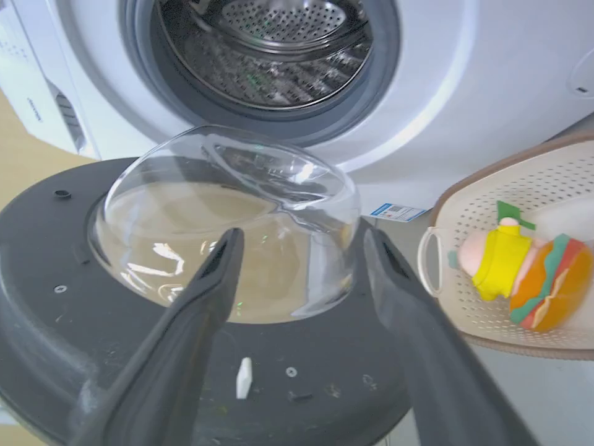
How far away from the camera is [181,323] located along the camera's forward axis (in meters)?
0.074

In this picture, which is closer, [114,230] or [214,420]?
[214,420]

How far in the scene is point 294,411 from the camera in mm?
184

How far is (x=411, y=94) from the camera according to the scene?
0.420 metres

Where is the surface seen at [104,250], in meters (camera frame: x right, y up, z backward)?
(-0.141, -0.020, -0.222)

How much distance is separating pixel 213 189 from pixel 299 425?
178 millimetres

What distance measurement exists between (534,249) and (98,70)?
0.650 meters

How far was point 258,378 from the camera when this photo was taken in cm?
19.4

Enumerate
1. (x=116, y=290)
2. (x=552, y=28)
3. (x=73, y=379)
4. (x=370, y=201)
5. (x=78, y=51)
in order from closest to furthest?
(x=73, y=379) < (x=116, y=290) < (x=552, y=28) < (x=78, y=51) < (x=370, y=201)

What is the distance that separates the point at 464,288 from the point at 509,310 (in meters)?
0.067

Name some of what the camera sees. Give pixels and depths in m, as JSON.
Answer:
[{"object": "soft toy", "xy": [523, 279], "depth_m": 0.414}]

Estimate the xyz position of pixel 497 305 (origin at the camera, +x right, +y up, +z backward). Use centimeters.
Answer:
(31.6, -13.0, -47.3)

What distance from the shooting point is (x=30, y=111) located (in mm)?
481

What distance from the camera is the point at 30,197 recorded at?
9.75 inches

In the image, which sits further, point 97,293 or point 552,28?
point 552,28

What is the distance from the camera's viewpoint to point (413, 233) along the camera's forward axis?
0.779 metres

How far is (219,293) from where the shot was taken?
0.087 m

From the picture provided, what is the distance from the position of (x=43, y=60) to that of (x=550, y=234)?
2.457 ft
